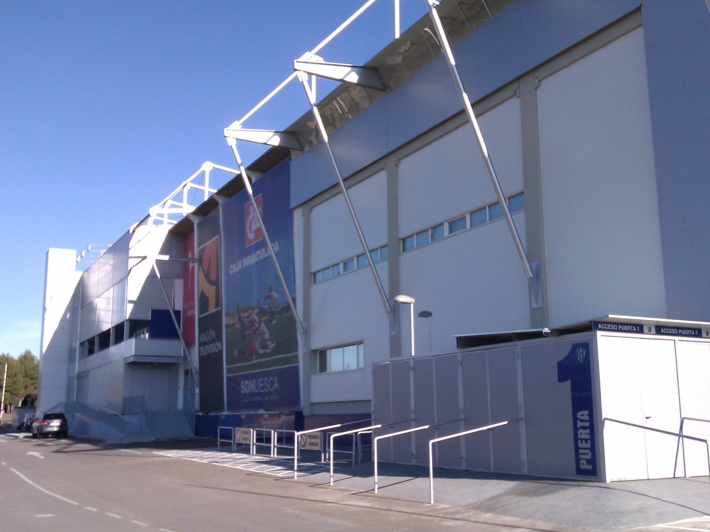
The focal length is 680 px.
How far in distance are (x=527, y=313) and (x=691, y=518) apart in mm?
9140

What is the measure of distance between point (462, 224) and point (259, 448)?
468 inches

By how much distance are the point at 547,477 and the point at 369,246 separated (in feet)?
45.3

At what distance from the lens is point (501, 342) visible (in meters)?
16.6

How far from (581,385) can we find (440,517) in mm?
3718

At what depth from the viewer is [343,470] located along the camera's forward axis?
1709 cm

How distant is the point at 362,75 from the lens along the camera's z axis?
24834mm

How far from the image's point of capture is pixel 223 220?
1503 inches

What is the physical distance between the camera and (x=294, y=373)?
2996 cm

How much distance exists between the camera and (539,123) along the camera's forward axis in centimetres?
1869

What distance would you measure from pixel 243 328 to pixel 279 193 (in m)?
7.69

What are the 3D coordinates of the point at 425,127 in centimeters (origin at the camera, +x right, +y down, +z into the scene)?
(234, -462, 2279)

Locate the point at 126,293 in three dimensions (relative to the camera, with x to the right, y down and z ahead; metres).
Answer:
(-15.37, 1.87, 45.76)

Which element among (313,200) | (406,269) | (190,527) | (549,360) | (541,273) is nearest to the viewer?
(190,527)

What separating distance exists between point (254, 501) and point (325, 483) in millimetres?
2594

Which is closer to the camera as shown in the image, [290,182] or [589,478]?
[589,478]

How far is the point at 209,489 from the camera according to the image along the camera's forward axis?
15.5m

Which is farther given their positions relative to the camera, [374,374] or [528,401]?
[374,374]

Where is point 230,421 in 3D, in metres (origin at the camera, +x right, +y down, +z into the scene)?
(-6.40, 8.02, 35.18)

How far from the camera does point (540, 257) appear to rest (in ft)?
59.2

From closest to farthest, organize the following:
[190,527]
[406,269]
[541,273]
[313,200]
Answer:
[190,527]
[541,273]
[406,269]
[313,200]

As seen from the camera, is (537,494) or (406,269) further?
(406,269)

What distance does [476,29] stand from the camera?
2091cm
